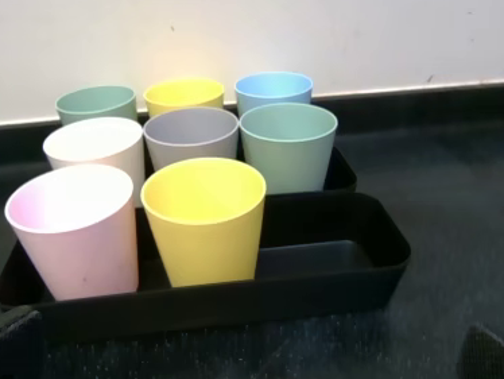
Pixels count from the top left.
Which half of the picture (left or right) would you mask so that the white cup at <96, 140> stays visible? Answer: right
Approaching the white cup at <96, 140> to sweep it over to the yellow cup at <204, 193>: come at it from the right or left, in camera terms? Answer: left
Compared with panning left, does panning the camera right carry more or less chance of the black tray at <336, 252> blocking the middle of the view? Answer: more
